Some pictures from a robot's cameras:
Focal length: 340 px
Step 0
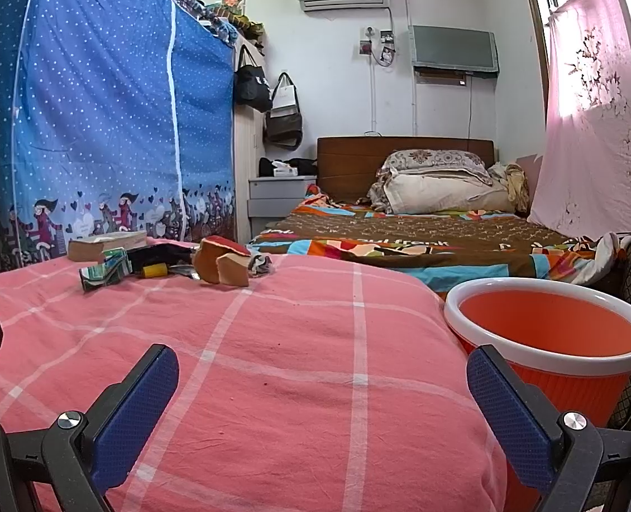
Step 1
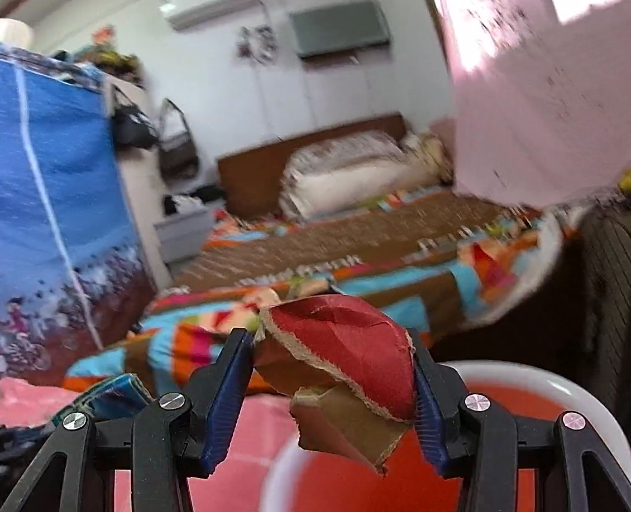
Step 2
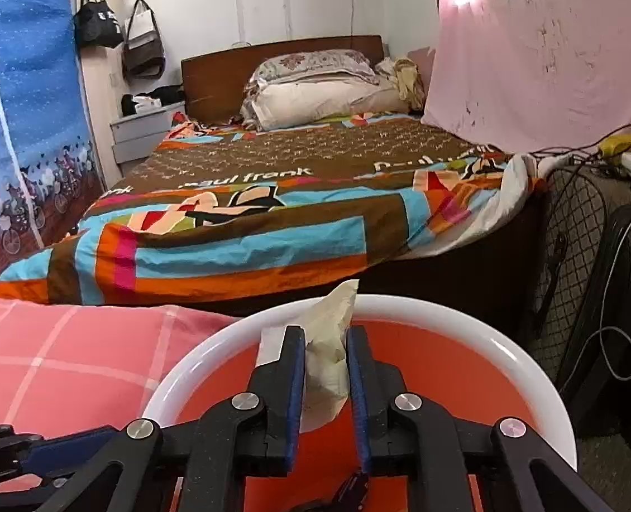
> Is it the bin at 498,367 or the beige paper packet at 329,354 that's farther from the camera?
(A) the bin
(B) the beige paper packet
A
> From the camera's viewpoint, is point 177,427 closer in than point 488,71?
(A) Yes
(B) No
A
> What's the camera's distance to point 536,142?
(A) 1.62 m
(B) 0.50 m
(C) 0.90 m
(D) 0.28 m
C
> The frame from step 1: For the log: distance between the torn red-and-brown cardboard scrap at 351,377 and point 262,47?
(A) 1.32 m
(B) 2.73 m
B
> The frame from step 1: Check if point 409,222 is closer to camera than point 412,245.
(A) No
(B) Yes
A
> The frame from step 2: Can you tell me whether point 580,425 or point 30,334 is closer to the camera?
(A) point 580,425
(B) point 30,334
B
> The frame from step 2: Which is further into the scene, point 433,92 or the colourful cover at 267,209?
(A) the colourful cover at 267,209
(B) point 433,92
B
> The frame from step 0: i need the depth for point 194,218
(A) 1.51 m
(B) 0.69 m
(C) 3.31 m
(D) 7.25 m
A
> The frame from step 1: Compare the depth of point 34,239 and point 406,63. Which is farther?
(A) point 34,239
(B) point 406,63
B
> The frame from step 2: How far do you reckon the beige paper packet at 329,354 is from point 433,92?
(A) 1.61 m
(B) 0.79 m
A
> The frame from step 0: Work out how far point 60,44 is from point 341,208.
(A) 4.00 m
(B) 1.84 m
B
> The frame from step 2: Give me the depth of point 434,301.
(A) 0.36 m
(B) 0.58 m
B
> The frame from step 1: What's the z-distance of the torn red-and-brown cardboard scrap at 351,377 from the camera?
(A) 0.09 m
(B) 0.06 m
A
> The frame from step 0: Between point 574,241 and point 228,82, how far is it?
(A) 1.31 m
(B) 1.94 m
B
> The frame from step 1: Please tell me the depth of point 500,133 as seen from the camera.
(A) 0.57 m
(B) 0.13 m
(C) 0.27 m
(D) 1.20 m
D
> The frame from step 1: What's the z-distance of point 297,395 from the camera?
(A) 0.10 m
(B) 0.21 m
A
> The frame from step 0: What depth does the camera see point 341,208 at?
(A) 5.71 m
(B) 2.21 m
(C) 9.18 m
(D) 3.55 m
B
